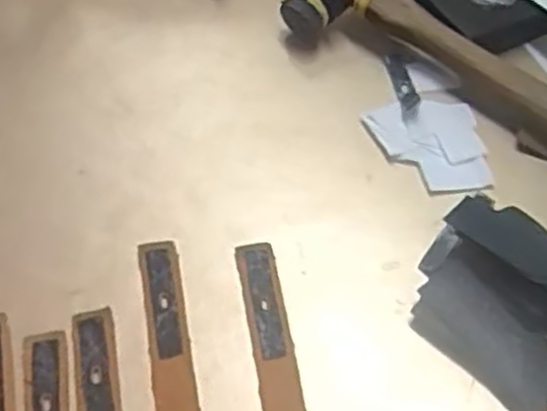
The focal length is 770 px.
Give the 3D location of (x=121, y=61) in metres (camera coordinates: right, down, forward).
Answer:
(-0.082, -0.079, 0.436)

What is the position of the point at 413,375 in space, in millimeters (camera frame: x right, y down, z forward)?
(58, 71, 315)

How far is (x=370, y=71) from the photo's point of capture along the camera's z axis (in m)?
0.421

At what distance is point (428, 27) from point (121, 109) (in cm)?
16.8

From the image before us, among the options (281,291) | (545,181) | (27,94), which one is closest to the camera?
(281,291)

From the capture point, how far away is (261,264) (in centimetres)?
34.9

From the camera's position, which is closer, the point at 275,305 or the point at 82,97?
the point at 275,305

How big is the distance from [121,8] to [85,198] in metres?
0.138

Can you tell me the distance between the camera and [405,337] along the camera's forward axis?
0.325 meters

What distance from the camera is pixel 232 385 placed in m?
0.314

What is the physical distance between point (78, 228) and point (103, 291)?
1.56 inches

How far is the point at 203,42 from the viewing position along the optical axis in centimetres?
44.1

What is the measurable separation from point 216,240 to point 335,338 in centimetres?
7.3

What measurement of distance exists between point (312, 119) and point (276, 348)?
0.437 feet

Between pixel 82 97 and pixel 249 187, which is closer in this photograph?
pixel 249 187

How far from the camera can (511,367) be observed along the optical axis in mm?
310

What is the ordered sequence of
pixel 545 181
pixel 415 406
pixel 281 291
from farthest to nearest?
pixel 545 181 → pixel 281 291 → pixel 415 406

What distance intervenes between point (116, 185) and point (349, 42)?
0.155 meters

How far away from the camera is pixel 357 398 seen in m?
0.309

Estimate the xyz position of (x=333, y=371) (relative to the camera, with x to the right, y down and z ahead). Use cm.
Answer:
(2.5, 6.9, 31.6)

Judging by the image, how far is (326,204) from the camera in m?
0.368

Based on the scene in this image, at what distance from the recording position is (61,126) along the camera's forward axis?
0.403 m

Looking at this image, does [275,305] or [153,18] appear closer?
[275,305]
